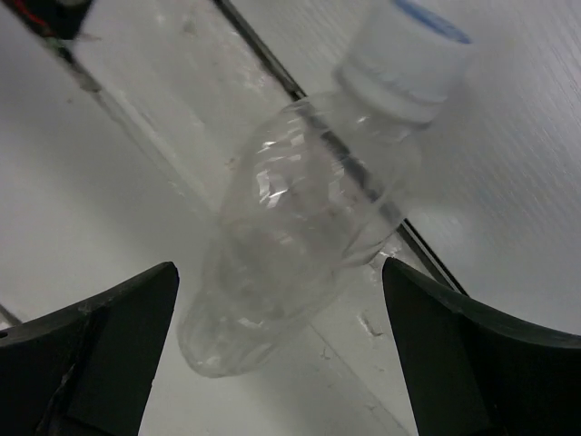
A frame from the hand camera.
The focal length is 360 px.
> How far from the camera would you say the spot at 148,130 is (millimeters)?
219 mm
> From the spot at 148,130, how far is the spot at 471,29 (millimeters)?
178 mm
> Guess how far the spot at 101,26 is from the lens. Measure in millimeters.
198 mm
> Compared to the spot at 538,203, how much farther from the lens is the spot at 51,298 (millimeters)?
223 mm
